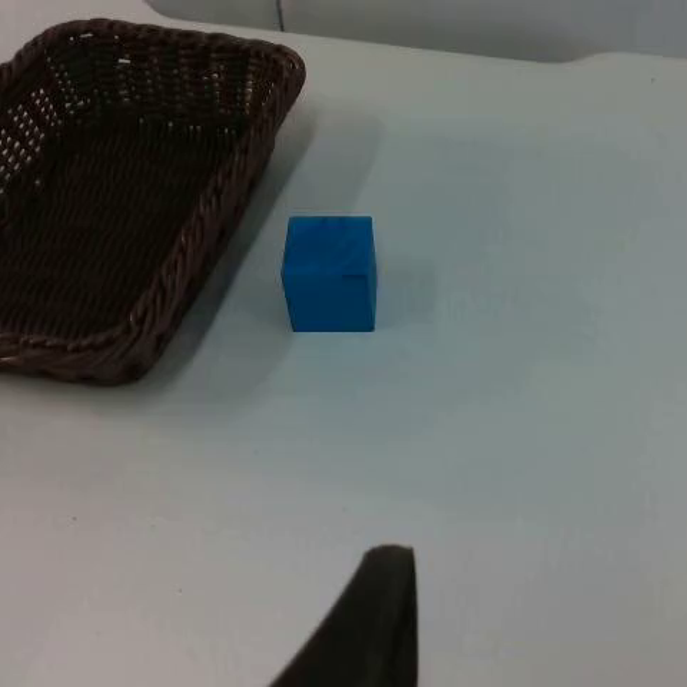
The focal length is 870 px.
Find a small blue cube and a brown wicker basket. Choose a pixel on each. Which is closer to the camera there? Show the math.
Small blue cube: at (331, 264), depth ~ 47.1 cm
Brown wicker basket: at (136, 129), depth ~ 59.3 cm
Depths: 47.1 < 59.3
Closer: small blue cube
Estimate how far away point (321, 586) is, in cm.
40.1
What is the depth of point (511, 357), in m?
0.491
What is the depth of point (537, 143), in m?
0.617
